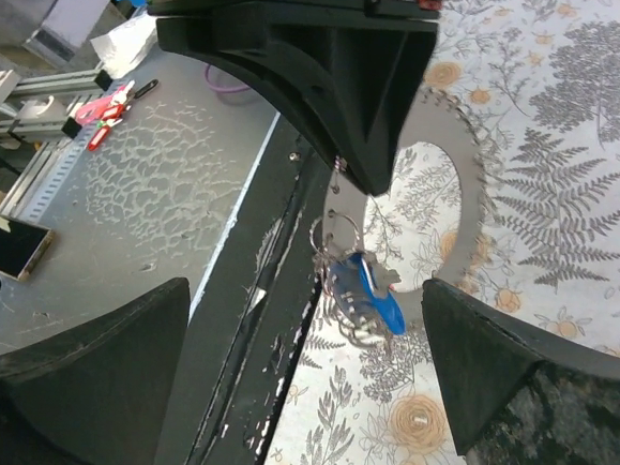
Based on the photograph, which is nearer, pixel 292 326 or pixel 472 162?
pixel 472 162

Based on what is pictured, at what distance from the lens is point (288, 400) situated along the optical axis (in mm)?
350

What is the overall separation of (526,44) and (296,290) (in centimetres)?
35.5

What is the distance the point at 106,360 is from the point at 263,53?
93 millimetres

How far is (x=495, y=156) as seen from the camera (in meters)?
0.392

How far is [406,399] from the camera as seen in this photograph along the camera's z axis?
31.8 centimetres

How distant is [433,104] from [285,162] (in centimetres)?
27.0

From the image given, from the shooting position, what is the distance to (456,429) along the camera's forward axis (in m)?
0.116

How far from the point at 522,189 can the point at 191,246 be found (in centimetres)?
34.1

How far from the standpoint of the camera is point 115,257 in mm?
508

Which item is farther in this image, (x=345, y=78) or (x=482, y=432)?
(x=345, y=78)

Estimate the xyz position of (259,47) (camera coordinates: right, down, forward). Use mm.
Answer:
(-14, -52, 117)

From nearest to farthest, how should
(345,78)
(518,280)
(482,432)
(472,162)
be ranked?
(482,432) → (345,78) → (472,162) → (518,280)

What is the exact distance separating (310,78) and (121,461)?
0.407 feet

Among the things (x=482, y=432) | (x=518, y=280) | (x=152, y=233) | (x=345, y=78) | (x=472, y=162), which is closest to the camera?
(x=482, y=432)

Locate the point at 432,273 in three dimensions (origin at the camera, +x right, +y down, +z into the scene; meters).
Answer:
(0.103, 0.035, 0.354)

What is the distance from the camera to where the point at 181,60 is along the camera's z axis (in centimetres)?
68.2

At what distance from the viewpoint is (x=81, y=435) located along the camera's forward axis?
0.079 meters

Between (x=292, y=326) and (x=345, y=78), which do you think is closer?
(x=345, y=78)

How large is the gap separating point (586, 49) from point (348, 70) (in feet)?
1.236

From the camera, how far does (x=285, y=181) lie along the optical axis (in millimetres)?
466

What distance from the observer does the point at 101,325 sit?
0.099 m

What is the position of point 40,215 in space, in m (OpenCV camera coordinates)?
(-0.401, -0.025, 0.615)
